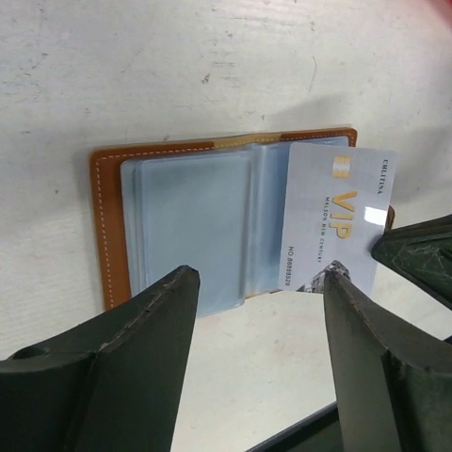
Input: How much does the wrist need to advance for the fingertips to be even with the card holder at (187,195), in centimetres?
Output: 5.6cm.
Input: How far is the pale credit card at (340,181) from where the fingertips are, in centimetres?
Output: 8.6cm.
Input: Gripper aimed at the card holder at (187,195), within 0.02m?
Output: No.
